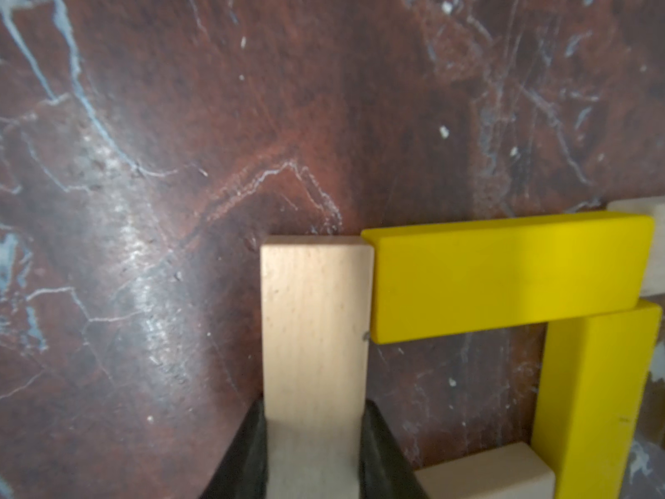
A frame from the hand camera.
(1) how far away is the spot at pixel (636,448) from the camera in this shot
Use millimetres. Leave out the unit.
Solution: 144
(2) which is deeper the spot at pixel (186,391) or the spot at pixel (94,124)
Solution: spot at pixel (186,391)
(3) Range to the spot at pixel (219,110) (millimetres)? Leave out the unit.
Solution: 73
(4) Guess how far the spot at pixel (81,69) is from the lens. Use millimetres. Leave out the unit.
Solution: 64
(5) What distance separates the spot at pixel (434,79) from the camera (millimetres)? Leave out the unit.
Solution: 85
(6) i need the depth for the spot at pixel (270,463)
Use millimetres. Leave out the unit.
Solution: 82
(7) How much distance lies between the spot at pixel (81,69) and the spot at pixel (270,463), point to point (millimetres)? Leave out the unit.
Solution: 111
